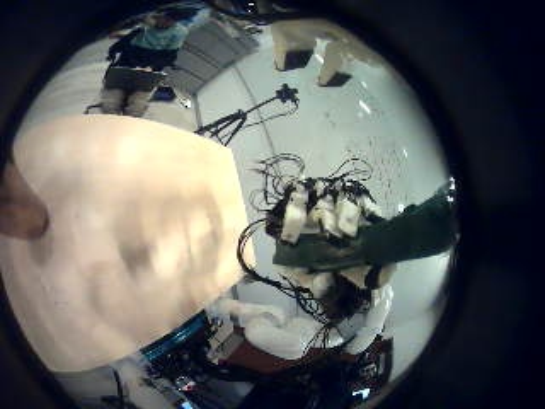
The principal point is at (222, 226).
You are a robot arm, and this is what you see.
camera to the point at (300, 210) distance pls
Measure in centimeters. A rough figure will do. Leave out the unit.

13

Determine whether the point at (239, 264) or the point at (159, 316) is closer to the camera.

point at (159, 316)

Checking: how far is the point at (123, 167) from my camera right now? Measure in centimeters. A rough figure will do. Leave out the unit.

29

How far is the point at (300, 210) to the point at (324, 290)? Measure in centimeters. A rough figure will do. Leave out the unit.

10

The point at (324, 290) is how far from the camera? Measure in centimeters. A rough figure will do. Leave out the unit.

11

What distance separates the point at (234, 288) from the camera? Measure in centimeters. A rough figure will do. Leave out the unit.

158

